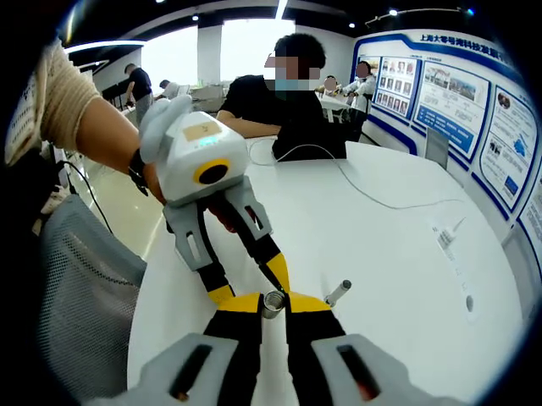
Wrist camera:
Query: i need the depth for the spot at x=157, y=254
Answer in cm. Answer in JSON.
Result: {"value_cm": 23.4}
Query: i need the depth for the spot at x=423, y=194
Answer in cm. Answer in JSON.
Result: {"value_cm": 41.0}
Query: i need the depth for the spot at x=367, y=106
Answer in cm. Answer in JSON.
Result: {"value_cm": 185.2}
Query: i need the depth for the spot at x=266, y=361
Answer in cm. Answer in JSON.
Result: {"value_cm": 14.3}
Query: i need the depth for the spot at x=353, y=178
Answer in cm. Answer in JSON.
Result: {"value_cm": 42.5}
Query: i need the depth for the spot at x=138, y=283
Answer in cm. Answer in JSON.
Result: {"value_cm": 20.2}
